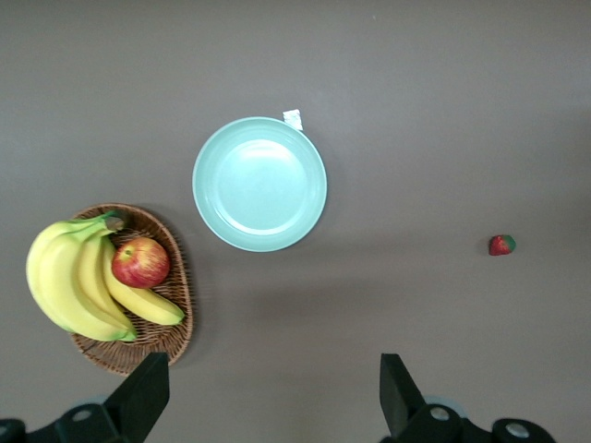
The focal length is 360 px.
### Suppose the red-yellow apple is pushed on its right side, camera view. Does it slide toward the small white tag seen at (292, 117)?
No.

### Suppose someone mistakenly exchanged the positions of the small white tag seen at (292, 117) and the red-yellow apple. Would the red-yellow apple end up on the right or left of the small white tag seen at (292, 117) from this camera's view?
Right.

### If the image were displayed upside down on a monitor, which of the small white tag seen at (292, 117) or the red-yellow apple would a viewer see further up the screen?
The red-yellow apple.

